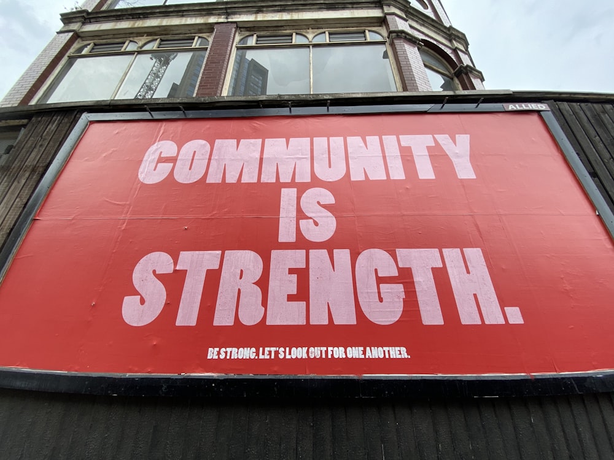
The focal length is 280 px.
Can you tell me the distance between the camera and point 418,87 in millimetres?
5719

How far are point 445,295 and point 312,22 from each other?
725 cm

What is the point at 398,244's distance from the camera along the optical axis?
12.7ft

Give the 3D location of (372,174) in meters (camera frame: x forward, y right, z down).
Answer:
(4.43, 1.03, -0.88)

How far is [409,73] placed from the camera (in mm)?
5918

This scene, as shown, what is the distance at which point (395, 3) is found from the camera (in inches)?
282

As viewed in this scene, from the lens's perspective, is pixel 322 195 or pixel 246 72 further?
pixel 246 72

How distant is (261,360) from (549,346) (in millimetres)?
3306

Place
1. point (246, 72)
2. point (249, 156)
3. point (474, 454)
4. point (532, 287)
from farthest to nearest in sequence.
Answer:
point (246, 72) > point (249, 156) > point (532, 287) > point (474, 454)

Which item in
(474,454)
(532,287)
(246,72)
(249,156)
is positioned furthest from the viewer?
(246,72)

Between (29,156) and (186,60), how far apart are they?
3.82m

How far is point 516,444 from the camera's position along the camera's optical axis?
9.59 feet

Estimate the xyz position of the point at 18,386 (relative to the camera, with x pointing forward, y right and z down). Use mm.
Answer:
(3209, -3295, 1793)

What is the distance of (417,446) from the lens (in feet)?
9.59

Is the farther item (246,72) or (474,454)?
(246,72)

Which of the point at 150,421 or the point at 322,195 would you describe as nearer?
the point at 150,421

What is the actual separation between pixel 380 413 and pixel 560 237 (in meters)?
3.42

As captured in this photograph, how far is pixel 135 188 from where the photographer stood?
4457mm

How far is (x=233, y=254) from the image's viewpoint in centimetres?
386

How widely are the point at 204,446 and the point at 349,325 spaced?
200 centimetres

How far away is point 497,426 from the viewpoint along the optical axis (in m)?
3.00

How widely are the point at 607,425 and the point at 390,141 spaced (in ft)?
14.3

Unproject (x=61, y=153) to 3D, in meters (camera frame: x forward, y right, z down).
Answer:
(4.80, -4.20, -1.32)
